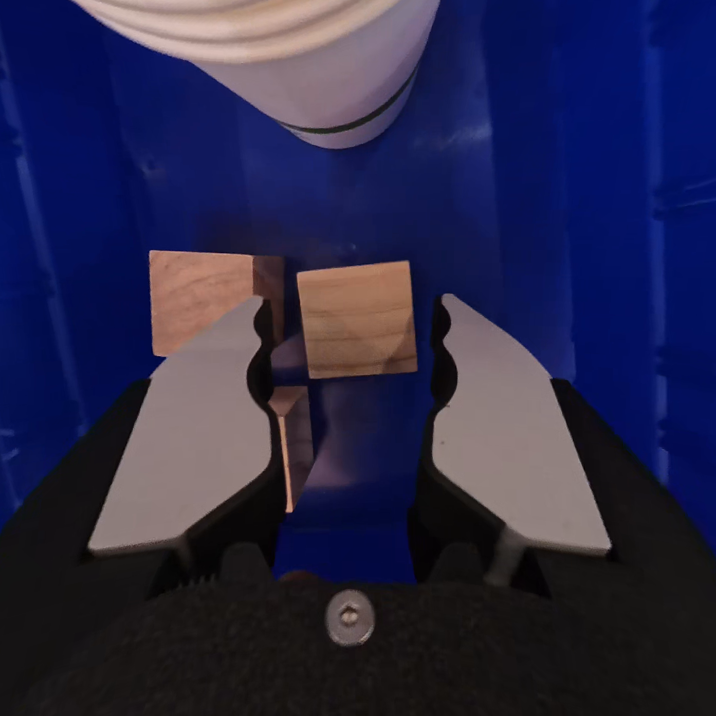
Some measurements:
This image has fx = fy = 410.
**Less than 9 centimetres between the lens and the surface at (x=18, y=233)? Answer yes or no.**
no

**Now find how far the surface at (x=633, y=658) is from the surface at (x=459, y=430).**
The straight-line distance between the surface at (x=459, y=430) and the surface at (x=633, y=658) is 3.9 centimetres.

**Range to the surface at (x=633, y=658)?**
The surface at (x=633, y=658) has a depth from the camera of 4.8 centimetres.

